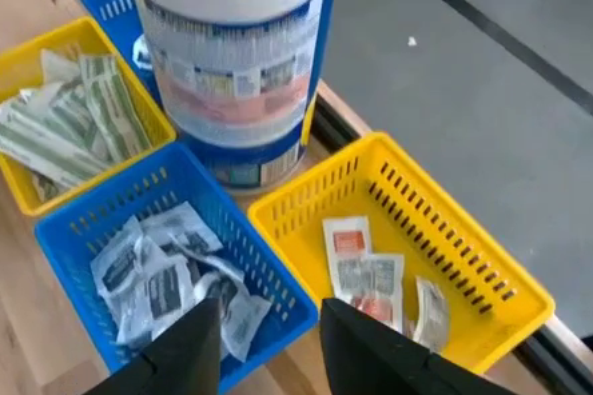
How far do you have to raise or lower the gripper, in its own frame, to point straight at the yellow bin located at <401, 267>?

2.7 inches down.

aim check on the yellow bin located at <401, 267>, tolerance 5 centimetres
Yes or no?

No.

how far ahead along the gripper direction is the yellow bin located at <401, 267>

Roughly 7.0 inches.

